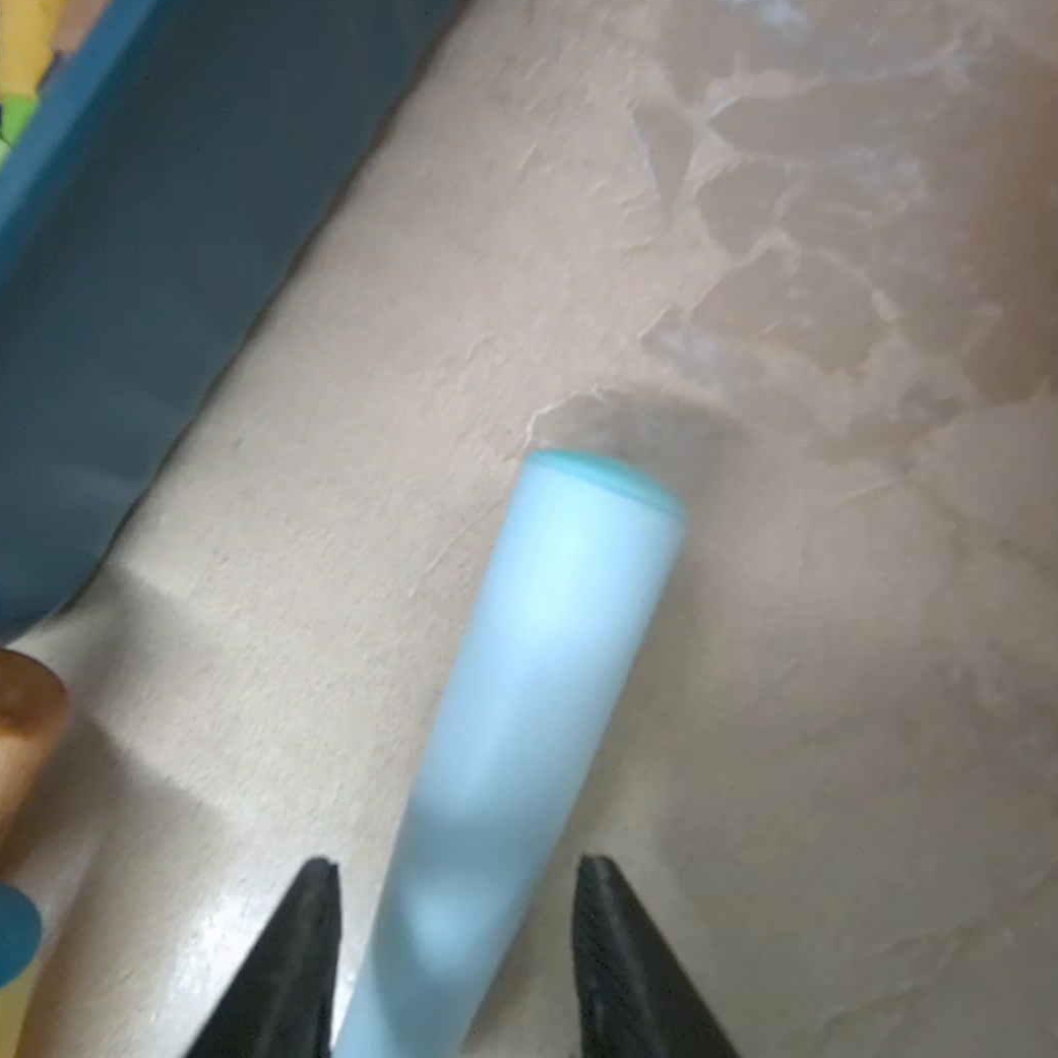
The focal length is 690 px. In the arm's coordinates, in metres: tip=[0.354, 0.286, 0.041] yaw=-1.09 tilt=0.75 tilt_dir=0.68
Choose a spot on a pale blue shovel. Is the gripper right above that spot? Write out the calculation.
Pale blue shovel: pixel (538, 658)
Where the gripper would land: (465, 906)
Gap right in the picture ≈ 0.011 m
Gap up in the picture ≈ 0.032 m
Picture right, in the arm's axes = (cos(yaw), sin(yaw)) = (cos(-1.09), sin(-1.09)) = (0.462, -0.887)
Picture up, in the arm's axes = (-sin(yaw), cos(yaw)) = (0.887, 0.462)
Move = gap right × picture right + gap up × picture up = 0.011 × (0.462, -0.887) + 0.032 × (0.887, 0.462) = (0.033, 0.005) m
Target = tip + move = (0.354, 0.286) + (0.033, 0.005) = (0.387, 0.291) m
Length of the move = √(0.033² + 0.005²) = 0.033 m
Lined up (within 0.02 m)? 0.033 ≥ 0.02, so no
